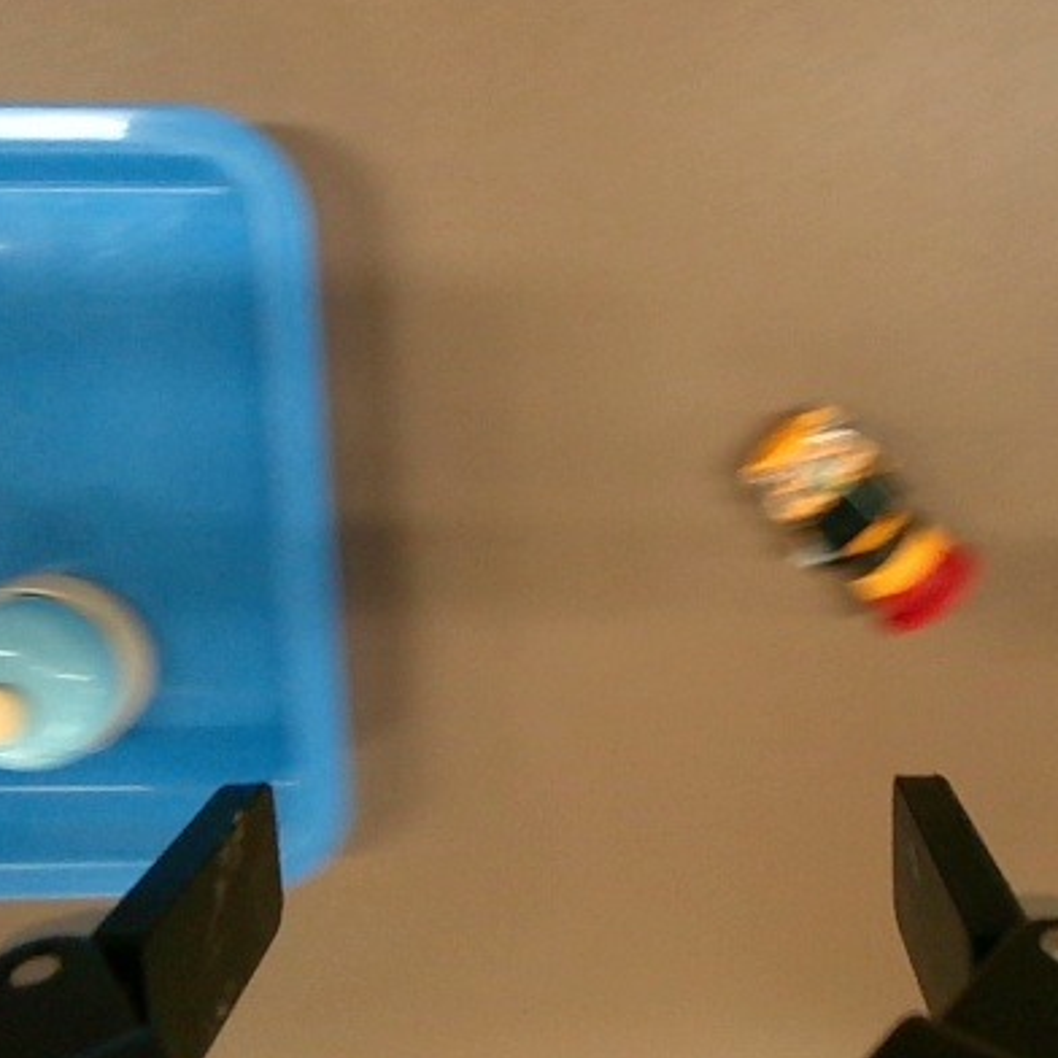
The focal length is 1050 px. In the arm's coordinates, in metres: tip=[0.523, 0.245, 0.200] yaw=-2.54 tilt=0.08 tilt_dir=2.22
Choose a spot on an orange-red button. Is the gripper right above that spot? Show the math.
Orange-red button: at (856, 519)
Going straight down, the gripper lands at: (614, 475)
Gap right in the picture ~ 0.078 m
Gap up in the picture ~ -0.008 m
Picture right, in the arm's axes = (cos(yaw), sin(yaw)) = (cos(-2.54), sin(-2.54)) = (-0.824, -0.566)
Picture up, in the arm's axes = (-sin(yaw), cos(yaw)) = (0.566, -0.824)
Move = gap right * picture right + gap up * picture up = 0.078 * (-0.824, -0.566) + (-0.008) * (0.566, -0.824) = (-0.069, -0.038) m
New position = tip + move = (0.523, 0.245) + (-0.069, -0.038) = (0.454, 0.207) m
Distance to move = sqrt((-0.069)**2 + (-0.038)**2) = 0.079 m
Lined up (within 0.02 m)? 0.079 >= 0.02, so no
